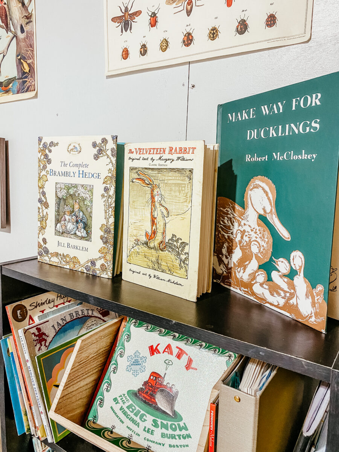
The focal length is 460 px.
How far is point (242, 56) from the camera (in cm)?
82.3
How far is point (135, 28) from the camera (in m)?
0.94
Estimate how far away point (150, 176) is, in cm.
73.9
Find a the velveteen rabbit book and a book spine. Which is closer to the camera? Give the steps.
The velveteen rabbit book: at (170, 215), depth ≈ 71.9 cm
Book spine: at (24, 375), depth ≈ 83.7 cm
Depths: 71.9 < 83.7
Closer to the camera: the velveteen rabbit book
